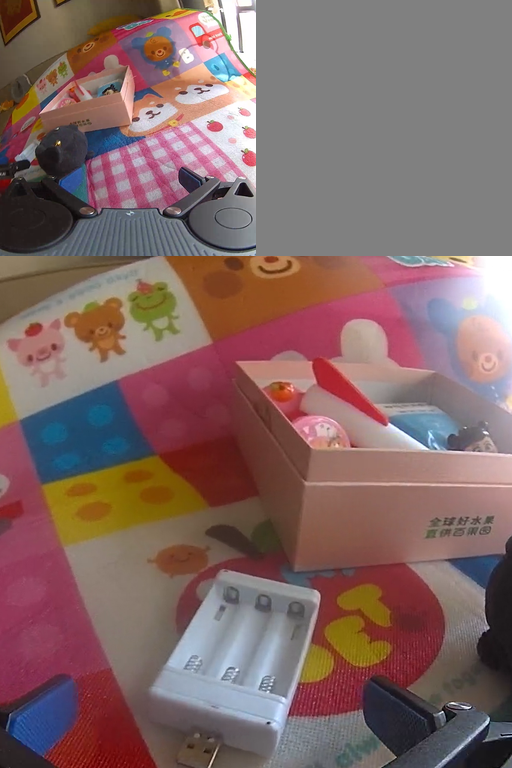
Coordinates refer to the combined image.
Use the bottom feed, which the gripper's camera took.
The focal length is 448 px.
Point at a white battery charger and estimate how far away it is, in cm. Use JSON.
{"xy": [238, 657], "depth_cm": 17.5}
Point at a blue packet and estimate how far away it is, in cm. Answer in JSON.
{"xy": [421, 417], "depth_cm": 31.1}
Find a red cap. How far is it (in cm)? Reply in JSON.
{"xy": [346, 392], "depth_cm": 28.6}
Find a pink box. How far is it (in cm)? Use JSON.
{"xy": [425, 509], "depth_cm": 21.6}
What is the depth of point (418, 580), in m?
0.23
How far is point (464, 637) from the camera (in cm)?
19.4
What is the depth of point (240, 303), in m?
0.38
